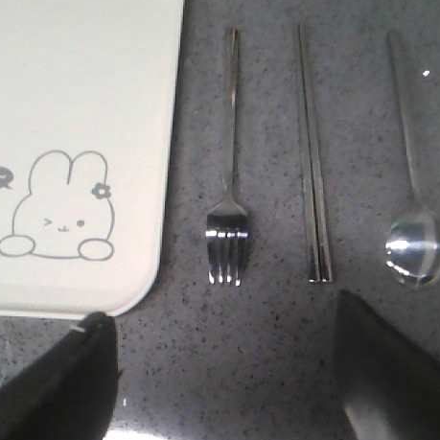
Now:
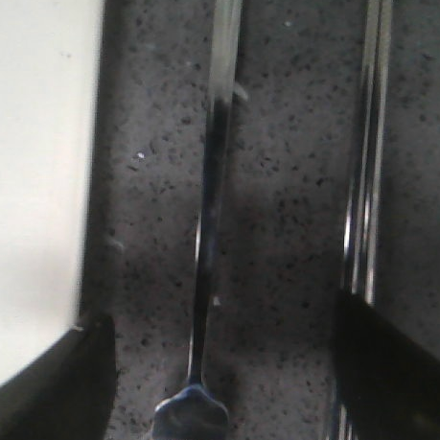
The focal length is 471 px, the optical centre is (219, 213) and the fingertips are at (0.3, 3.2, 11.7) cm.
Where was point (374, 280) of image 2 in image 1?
[320, 160]
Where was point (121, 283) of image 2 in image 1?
[187, 168]
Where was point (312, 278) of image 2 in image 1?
[287, 162]
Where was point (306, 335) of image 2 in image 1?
[288, 190]
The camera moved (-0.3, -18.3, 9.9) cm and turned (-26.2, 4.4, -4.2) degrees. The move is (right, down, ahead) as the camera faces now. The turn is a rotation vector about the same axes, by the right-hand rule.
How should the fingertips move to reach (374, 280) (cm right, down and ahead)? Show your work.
Match in image 1: (320, 160)
Lens distortion: small
Without the rotation = (320, 160) rotated by (26.2, -4.4, 4.2) degrees = (309, -77)
Shift in y = -77 - 280 = -357 px
Pixels from centre = -77 - 213 = -290 px
Depth = (focal length * move down - pixels from centre * move ahead) / shift = (471 * (-18.3) - (-290) * 9.9) / (-357) = (-8619.3 - (-2871)) / (-357) = -5748.3 / (-357) = 16.1 cm
Right of the camera = (x - centre x) * depth / focal length = (374 - 219) * 16.1 / 471 = 5.3 cm
Down from the camera = (y - centre y) * depth / focal length = (280 - 213) * 16.1 / 471 = 2.3 cm
Offset = (right, down, depth) - fingertips = (5.3, 2.3, 16.1) - (0.3, 3.2, 11.7) = (5.0, -0.9, 4.4) cm
Between the fingers? no
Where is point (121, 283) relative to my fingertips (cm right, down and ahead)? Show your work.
Match in image 1: (187, 168)
Lens distortion: small
Without the rotation = (187, 168) rotated by (26.2, -4.4, 4.2) degrees = (154, -83)
Shift in y = -83 - 283 = -366 px
Pixels from centre = -83 - 213 = -296 px
Depth = (focal length * move down - pixels from centre * move ahead) / shift = (471 * (-18.3) - (-296) * 9.9) / (-366) = (-8619.3 - (-2930.4)) / (-366) = -5688.9 / (-366) = 15.5 cm
Right of the camera = (x - centre x) * depth / focal length = (121 - 219) * 15.5 / 471 = -3.2 cm
Down from the camera = (y - centre y) * depth / focal length = (283 - 213) * 15.5 / 471 = 2.3 cm
Offset = (right, down, depth) - fingertips = (-3.2, 2.3, 15.5) - (0.3, 3.2, 11.7) = (-3.5, -0.9, 3.8) cm
Between the fingers? no
